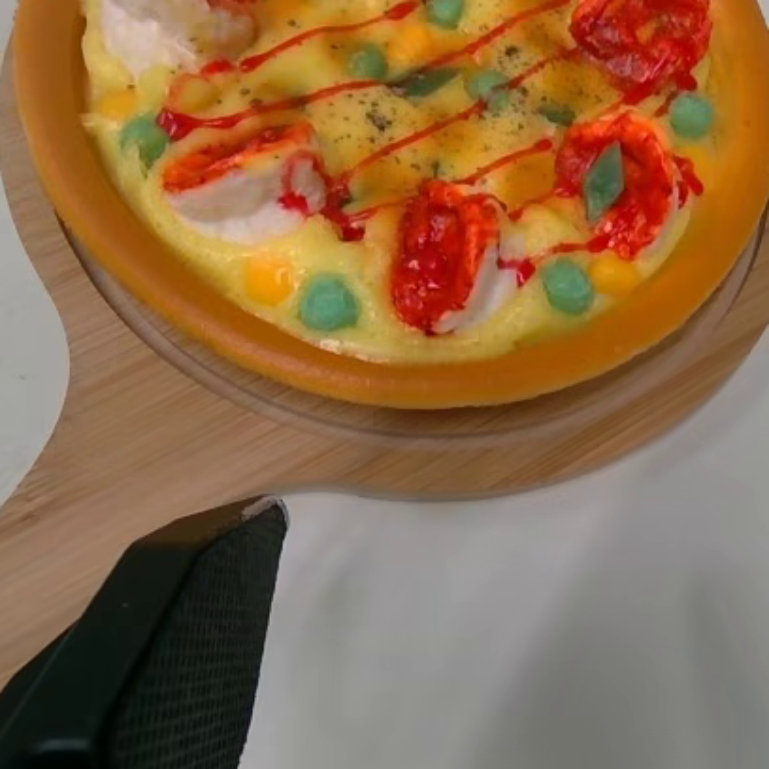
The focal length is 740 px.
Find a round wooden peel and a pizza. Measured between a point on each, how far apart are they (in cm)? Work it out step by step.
Round wooden peel: pixel (166, 434), depth ≈ 14.7 cm
Pizza: pixel (438, 176), depth ≈ 15.1 cm
Offset across the image ≈ 7.5 cm
Depth offset = 15.1 - 14.7 = 0.4 cm
Straight-line distance = √(offset across the image² + depth offset²) = √(7.5² + 0.4²) = 7.5 cm
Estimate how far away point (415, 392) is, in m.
0.137
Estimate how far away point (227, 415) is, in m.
0.149
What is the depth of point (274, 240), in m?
0.140
